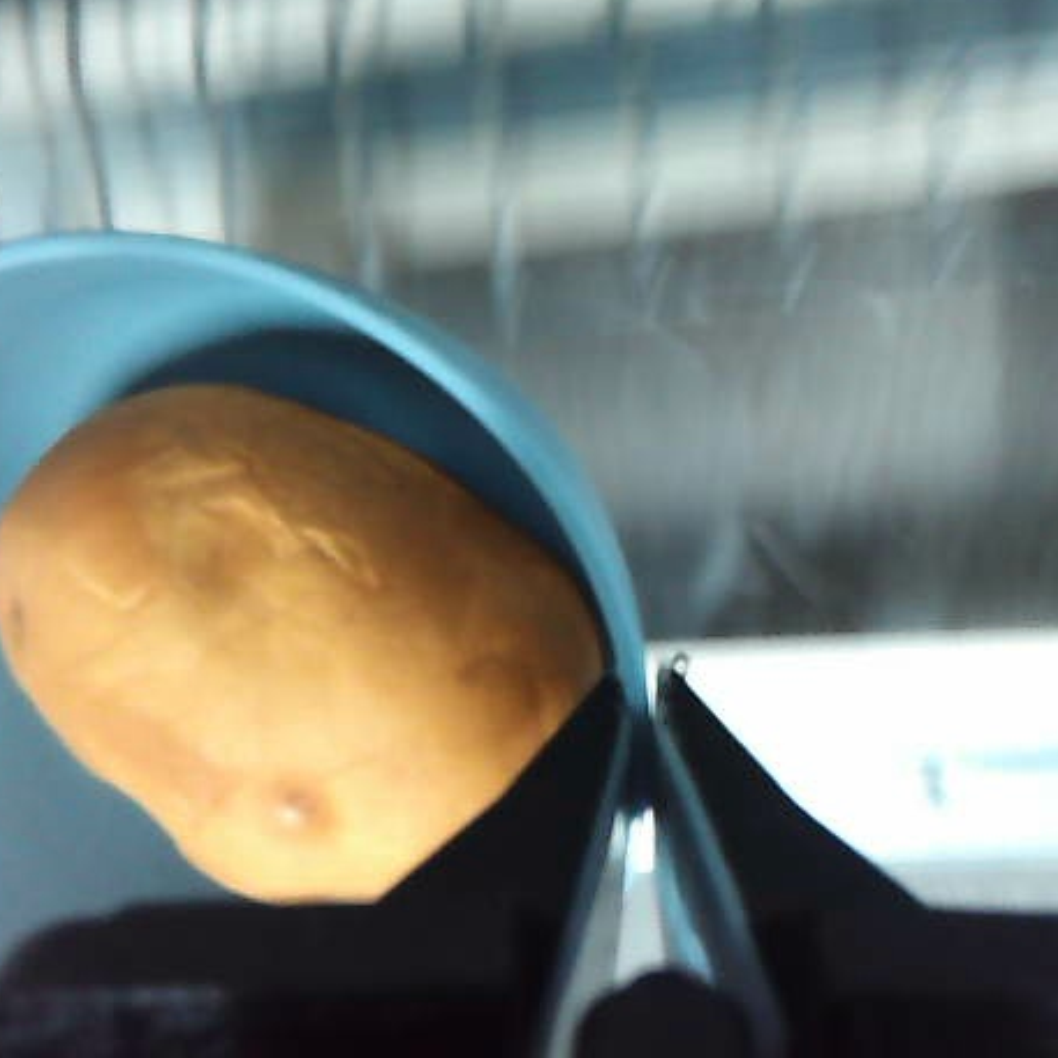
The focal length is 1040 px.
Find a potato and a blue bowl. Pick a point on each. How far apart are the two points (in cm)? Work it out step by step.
Potato: pixel (274, 628), depth ≈ 12.6 cm
Blue bowl: pixel (26, 334), depth ≈ 14.0 cm
Difference in the image plane ≈ 5.3 cm
Depth difference = 14.0 - 12.6 = 1.4 cm
Straight-line distance = √(difference in the image plane² + depth difference²) = √(5.3² + 1.4²) = 5.5 cm
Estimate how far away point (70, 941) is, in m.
0.055
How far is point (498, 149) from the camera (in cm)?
24.9
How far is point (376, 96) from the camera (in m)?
0.249
